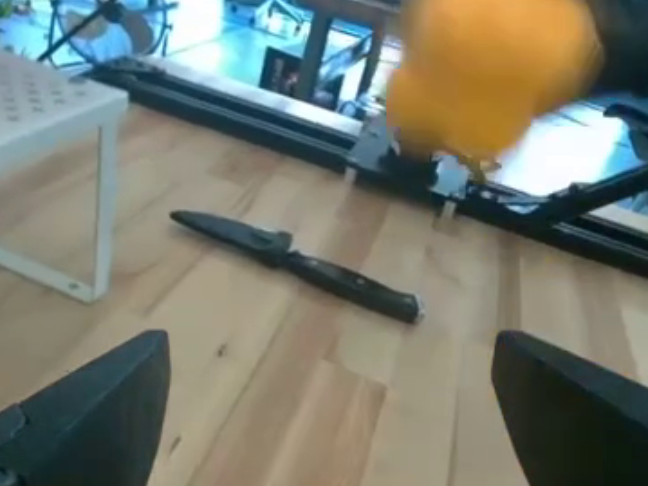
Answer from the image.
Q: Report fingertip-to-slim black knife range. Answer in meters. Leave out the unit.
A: 0.344
